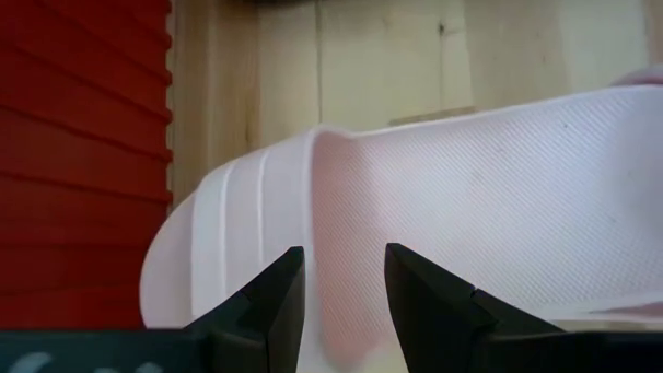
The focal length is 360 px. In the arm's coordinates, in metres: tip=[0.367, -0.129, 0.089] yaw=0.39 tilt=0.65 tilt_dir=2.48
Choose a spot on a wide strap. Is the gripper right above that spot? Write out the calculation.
Wide strap: pixel (488, 187)
Where the gripper would land: (375, 265)
Error right in the picture ≈ 0.046 m
Error up in the picture ≈ 0.030 m
Picture right, in the arm's axes = (cos(yaw), sin(yaw)) = (cos(0.39), sin(0.39)) = (0.925, 0.380)
Picture up, in the arm's axes = (-sin(yaw), cos(yaw)) = (-0.380, 0.925)
Move = error right × picture right + error up × picture up = 0.046 × (0.925, 0.380) + 0.030 × (-0.380, 0.925) = (0.031, 0.045) m
Goal = tip + move = (0.367, -0.129) + (0.031, 0.045) = (0.398, -0.084) m
Length of the move = √(0.031² + 0.045²) = 0.055 m
Lined up (within 0.02 m)? 0.055 ≥ 0.02, so no
